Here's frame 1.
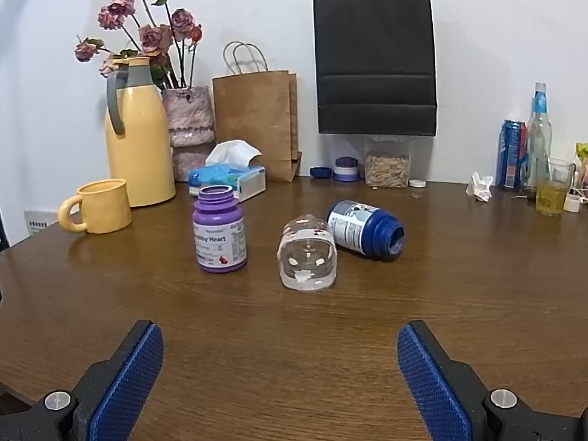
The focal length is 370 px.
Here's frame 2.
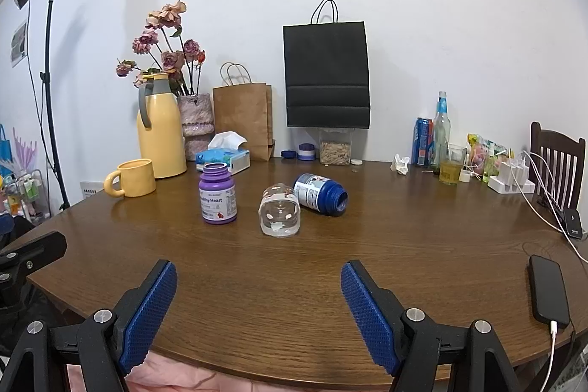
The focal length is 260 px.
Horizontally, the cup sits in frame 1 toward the right.
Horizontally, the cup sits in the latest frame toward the right.
